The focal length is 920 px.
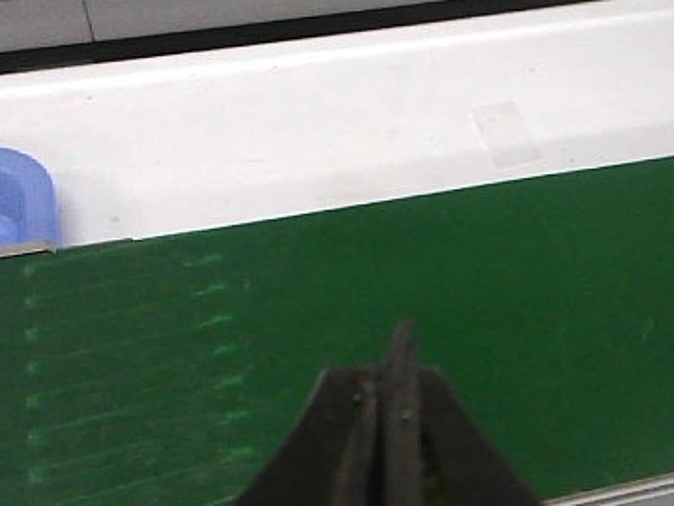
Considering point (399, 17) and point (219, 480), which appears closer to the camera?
point (219, 480)

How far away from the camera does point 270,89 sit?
1.789 ft

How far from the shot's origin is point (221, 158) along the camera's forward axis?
51.5cm

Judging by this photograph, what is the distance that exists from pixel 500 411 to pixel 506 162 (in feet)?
0.645

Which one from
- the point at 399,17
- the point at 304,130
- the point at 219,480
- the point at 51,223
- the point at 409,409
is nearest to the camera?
the point at 409,409

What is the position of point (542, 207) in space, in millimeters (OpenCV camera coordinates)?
(94, -21, 417)

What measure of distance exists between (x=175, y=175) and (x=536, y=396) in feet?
0.791

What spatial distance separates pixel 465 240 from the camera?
0.406 metres

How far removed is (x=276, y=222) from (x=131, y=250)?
0.062 meters

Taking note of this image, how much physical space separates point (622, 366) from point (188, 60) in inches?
12.57

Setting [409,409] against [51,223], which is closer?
[409,409]

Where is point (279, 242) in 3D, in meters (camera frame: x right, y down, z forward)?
(-0.025, -0.005, 0.402)

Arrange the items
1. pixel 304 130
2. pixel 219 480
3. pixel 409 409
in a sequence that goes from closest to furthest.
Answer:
pixel 409 409 < pixel 219 480 < pixel 304 130

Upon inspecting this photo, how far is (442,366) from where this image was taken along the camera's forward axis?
0.373 meters

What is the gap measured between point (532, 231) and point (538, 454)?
0.104 metres

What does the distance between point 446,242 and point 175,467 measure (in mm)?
148

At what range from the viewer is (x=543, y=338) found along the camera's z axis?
38.1 centimetres

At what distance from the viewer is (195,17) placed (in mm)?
549

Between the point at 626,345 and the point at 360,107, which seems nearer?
the point at 626,345

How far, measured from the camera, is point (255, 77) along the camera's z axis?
21.64 inches

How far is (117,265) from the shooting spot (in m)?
0.394

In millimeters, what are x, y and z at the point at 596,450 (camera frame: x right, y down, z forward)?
(100, 76, 355)

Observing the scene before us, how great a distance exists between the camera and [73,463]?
0.347 meters
